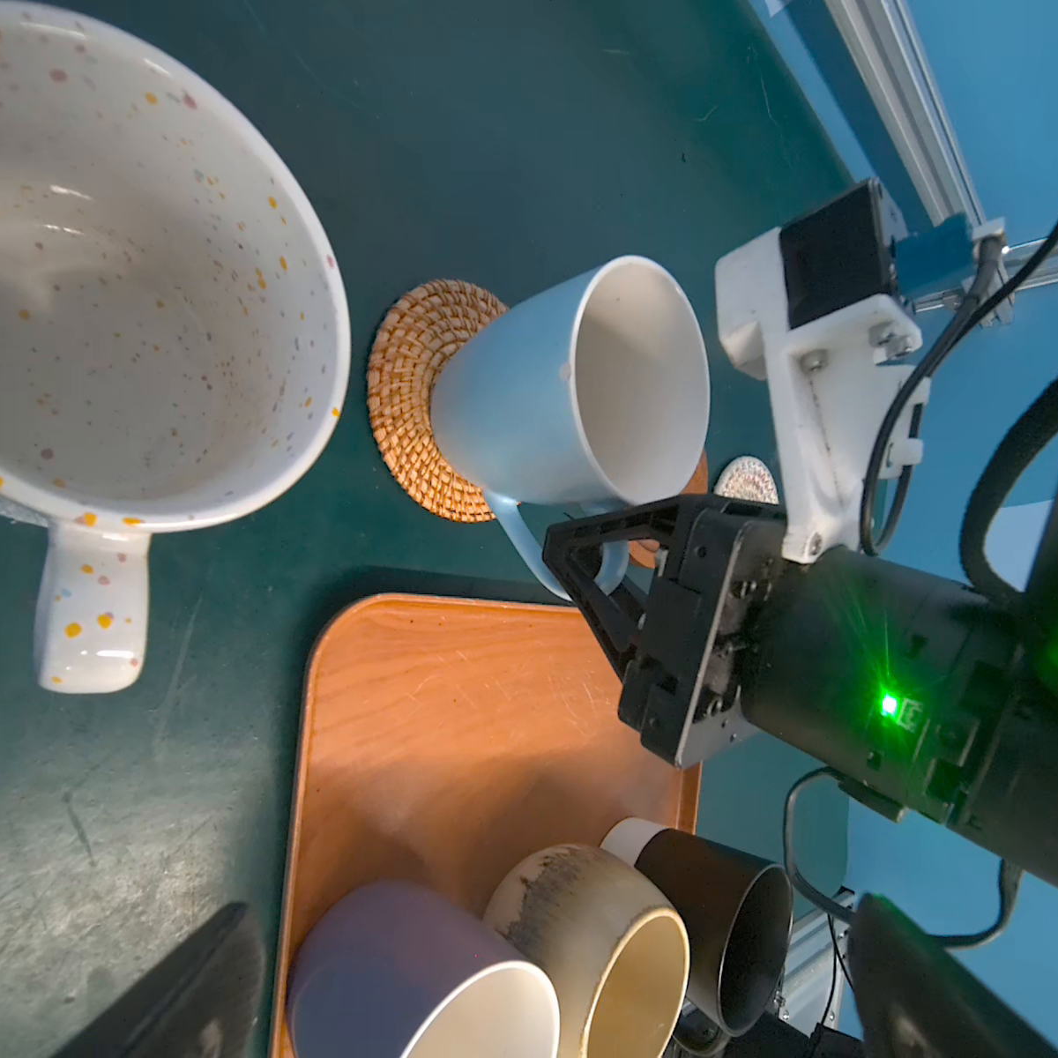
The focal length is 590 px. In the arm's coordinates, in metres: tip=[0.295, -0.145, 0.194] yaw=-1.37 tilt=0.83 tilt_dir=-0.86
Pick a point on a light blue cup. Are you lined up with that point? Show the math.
Light blue cup: at (572, 398)
Where the gripper would land, going straight down: (213, 691)
Gap right in the picture ≈ 0.080 m
Gap up in the picture ≈ 0.095 m
Picture right, in the arm's axes = (cos(yaw), sin(yaw)) = (cos(-1.37), sin(-1.37)) = (0.199, -0.980)
Picture up, in the arm's axes = (-sin(yaw), cos(yaw)) = (0.980, 0.199)
Move = gap right × picture right + gap up × picture up = 0.080 × (0.199, -0.980) + 0.095 × (0.980, 0.199) = (0.109, -0.059) m
Goal = tip + move = (0.295, -0.145) + (0.109, -0.059) = (0.404, -0.204) m
Length of the move = √(0.109² + (-0.059)²) = 0.124 m
Lined up (within 0.02 m)? 0.124 ≥ 0.02, so no
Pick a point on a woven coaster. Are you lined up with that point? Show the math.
Woven coaster: at (443, 314)
Where the gripper would land, going straight down: (213, 691)
Gap right in the picture ≈ 0.100 m
Gap up in the picture ≈ 0.147 m
Picture right, in the arm's axes = (cos(yaw), sin(yaw)) = (cos(-1.37), sin(-1.37)) = (0.199, -0.980)
Picture up, in the arm's axes = (-sin(yaw), cos(yaw)) = (0.980, 0.199)
Move = gap right × picture right + gap up × picture up = 0.100 × (0.199, -0.980) + 0.147 × (0.980, 0.199) = (0.164, -0.069) m
Goal = tip + move = (0.295, -0.145) + (0.164, -0.069) = (0.459, -0.214) m
Length of the move = √(0.164² + (-0.069)²) = 0.178 m
Lined up (within 0.02 m)? 0.178 ≥ 0.02, so no
